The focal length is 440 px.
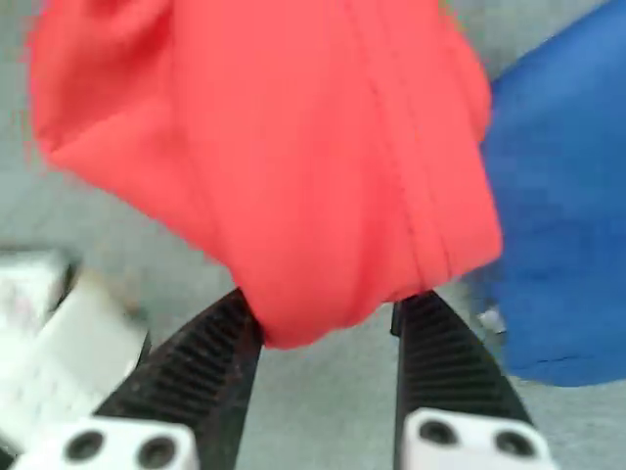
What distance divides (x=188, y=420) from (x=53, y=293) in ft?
0.561

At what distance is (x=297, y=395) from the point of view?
26.5cm

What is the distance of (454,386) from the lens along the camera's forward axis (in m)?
0.089

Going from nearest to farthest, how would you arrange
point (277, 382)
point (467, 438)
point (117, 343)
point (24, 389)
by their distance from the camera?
point (467, 438)
point (24, 389)
point (117, 343)
point (277, 382)

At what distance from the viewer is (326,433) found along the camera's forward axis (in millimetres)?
278

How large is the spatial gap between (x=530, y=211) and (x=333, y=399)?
15.6 cm

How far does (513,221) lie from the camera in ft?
0.608

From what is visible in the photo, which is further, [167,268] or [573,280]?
[167,268]

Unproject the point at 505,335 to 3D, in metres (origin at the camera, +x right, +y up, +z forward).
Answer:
(0.095, -0.051, 0.214)

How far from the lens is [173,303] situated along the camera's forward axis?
236 mm

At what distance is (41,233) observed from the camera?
0.217 m

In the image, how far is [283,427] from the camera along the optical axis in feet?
0.906

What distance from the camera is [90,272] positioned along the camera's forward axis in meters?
0.227

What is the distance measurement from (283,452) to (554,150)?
0.235 metres

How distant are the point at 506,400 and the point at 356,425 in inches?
8.31

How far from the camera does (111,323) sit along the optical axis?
9.01 inches

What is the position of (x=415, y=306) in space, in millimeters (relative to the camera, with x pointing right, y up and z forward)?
(28, -20, 117)

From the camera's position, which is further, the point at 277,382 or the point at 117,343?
the point at 277,382

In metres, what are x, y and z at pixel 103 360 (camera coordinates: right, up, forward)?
(-0.100, -0.064, 0.218)

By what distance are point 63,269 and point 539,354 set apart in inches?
9.26

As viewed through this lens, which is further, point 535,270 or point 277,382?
point 277,382

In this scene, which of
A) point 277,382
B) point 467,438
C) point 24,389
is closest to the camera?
point 467,438

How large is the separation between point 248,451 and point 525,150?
0.240 metres
